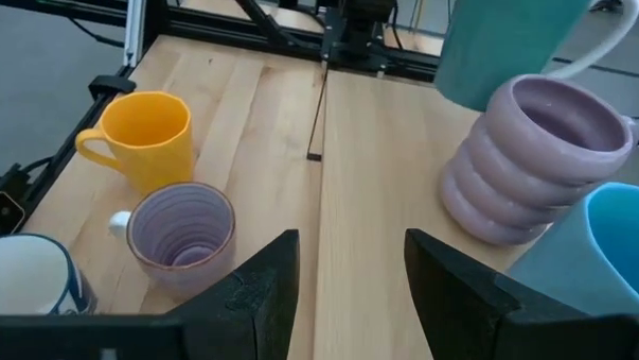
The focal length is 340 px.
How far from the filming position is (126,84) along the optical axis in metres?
0.518

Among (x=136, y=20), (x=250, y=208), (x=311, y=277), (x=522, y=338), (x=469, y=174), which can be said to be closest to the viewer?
(x=522, y=338)

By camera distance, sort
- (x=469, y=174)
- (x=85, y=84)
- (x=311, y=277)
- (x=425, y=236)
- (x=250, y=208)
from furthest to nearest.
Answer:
(x=85, y=84)
(x=250, y=208)
(x=311, y=277)
(x=469, y=174)
(x=425, y=236)

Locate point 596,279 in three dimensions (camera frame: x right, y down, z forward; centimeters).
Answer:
(13.0, 4.7, 15.8)

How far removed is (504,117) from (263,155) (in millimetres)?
333

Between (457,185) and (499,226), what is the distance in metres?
0.041

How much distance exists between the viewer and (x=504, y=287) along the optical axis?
0.222 feet

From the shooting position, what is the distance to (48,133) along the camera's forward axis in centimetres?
145.1

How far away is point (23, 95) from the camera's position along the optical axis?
156.0 cm

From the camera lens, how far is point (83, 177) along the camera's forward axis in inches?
16.36

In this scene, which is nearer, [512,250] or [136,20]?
[512,250]

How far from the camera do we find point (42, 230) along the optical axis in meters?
0.367

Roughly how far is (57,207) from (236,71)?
33.4cm

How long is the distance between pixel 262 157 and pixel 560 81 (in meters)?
0.349

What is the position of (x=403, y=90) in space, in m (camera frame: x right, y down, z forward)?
(0.093, -0.098, 0.382)

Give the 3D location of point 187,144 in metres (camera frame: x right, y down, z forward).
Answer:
(-0.145, -0.038, 0.380)

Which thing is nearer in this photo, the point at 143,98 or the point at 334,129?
the point at 334,129

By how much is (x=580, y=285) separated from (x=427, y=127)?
209 millimetres

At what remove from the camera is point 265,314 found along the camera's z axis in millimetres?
64

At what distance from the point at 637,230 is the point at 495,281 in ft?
0.663

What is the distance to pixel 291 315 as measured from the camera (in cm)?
9.1

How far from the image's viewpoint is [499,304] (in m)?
0.061
